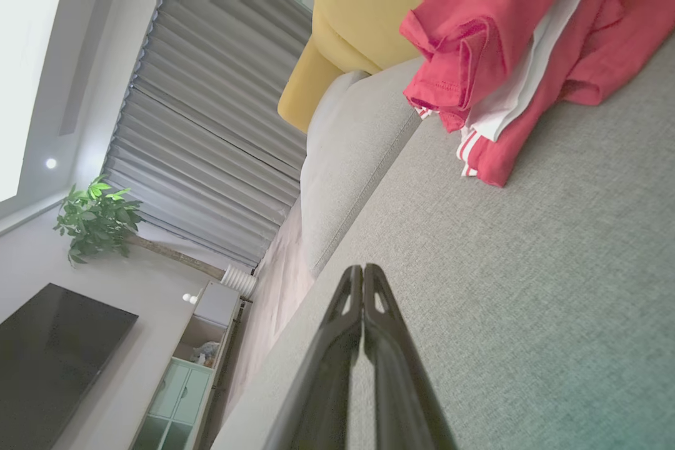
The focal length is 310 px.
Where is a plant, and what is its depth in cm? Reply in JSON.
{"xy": [97, 219], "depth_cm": 277.4}
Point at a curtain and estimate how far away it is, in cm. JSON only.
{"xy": [210, 125], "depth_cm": 334.2}
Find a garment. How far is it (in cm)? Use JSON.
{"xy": [510, 69], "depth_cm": 16.4}
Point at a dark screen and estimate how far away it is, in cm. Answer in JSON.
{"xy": [35, 355], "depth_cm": 191.8}
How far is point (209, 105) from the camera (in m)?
3.252
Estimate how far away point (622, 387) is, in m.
0.107
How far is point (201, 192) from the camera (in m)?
3.676
